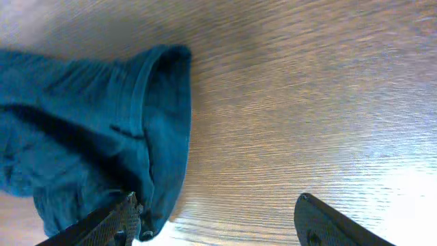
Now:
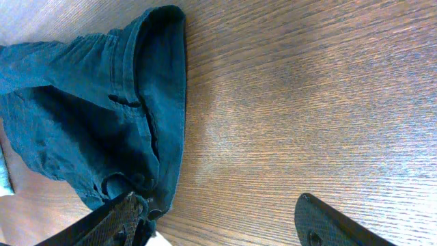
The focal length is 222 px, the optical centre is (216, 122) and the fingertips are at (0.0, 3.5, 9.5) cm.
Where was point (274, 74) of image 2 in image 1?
[262, 75]
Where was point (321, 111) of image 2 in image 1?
[303, 106]
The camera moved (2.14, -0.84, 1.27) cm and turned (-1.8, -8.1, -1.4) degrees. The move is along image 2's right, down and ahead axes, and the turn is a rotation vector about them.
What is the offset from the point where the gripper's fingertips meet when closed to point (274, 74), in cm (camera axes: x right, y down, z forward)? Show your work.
Same point in image 1: (262, 75)
Lens distortion: small
Without the rotation = (262, 75) rotated by (1.8, 8.1, 1.4) degrees = (298, 67)
Parallax in x = 298 - 274 = 24 px
Pixels from centre = 298 - 216 = 82 px
Depth = (focal length · move right - pixels from centre · move ahead) / parallax = (222 · 2.14 - 82 · 1.27) / 24 = (475.08 - 104.14) / 24 = 370.94 / 24 = 15.5 cm
Right of the camera = (x - centre x) · depth / focal length = (274 - 216) · 15.5 / 222 = 4.0 cm
Down from the camera = (y - centre y) · depth / focal length = (74 - 122) · 15.5 / 222 = -3.4 cm
From the fingertips = (right, down, depth) - fingertips = (4.0, -3.4, 15.5) - (0.0, 3.5, 9.5) = (4.0, -6.9, 6.0) cm
Between the fingers? no
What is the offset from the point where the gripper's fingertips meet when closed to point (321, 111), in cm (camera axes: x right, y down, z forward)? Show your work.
Same point in image 1: (303, 106)
Lens distortion: small
Without the rotation = (303, 106) rotated by (1.8, 8.1, 1.4) degrees = (342, 100)
Parallax in x = 342 - 321 = 21 px
Pixels from centre = 342 - 216 = 126 px
Depth = (focal length · move right - pixels from centre · move ahead) / parallax = (222 · 2.14 - 126 · 1.27) / 21 = (475.08 - 160.02) / 21 = 315.06 / 21 = 15.0 cm
Right of the camera = (x - centre x) · depth / focal length = (321 - 216) · 15.0 / 222 = 7.1 cm
Down from the camera = (y - centre y) · depth / focal length = (111 - 122) · 15.0 / 222 = -0.7 cm
From the fingertips = (right, down, depth) - fingertips = (7.1, -0.7, 15.0) - (0.0, 3.5, 9.5) = (7.1, -4.2, 5.5) cm
Between the fingers? no
